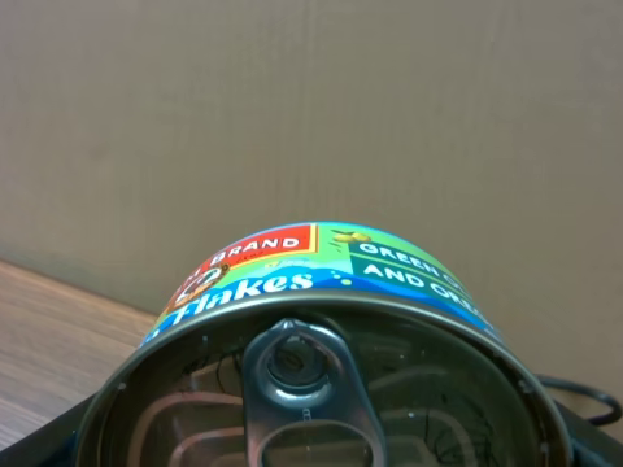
Please report the distance between the lens and the surface at <34, 334>. (in meters) Leave out the unit.
Answer:
0.316
Depth to the surface at <226, 219>, please. (in meters) Leave out the unit.
Answer:
0.282
Distance of the surface at <92, 182> relative to the surface at <14, 348> in meters? Leave out the unit.
Answer:
0.130
what is distance of the surface at <243, 36> to the camera
(in meters) Leave out the unit.
Answer:
0.221
What's the 3D distance the surface at <226, 219> to the surface at <554, 77> in meters? Leave out the unit.
Answer:
0.201
0.5 metres: is the surface at <127, 287> farther than that from the camera?
Answer:
No.
